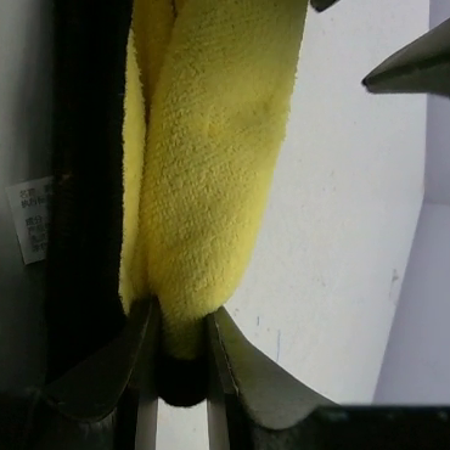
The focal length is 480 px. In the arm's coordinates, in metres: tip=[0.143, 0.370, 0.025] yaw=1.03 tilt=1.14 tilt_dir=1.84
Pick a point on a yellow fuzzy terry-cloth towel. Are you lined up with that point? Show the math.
Yellow fuzzy terry-cloth towel: at (208, 139)
Going straight down, the gripper lands at: (127, 303)
Gap right in the image ≈ -0.010 m (as if seen from straight overhead; perspective puts the point's pixel right of the landing spot)
Gap up in the image ≈ 0.052 m
Image right, in the arm's axes = (cos(yaw), sin(yaw)) = (cos(1.03), sin(1.03)) = (0.515, 0.857)
Image up, in the arm's axes = (-sin(yaw), cos(yaw)) = (-0.857, 0.515)
Move = gap right · image right + gap up · image up = -0.010 · (0.515, 0.857) + 0.052 · (-0.857, 0.515) = (-0.050, 0.018) m
Goal = tip + move = (0.143, 0.370) + (-0.050, 0.018) = (0.093, 0.388) m
Length of the move = √((-0.050)² + 0.018²) = 0.053 m
Lined up (within 0.02 m)? 0.053 ≥ 0.02, so no
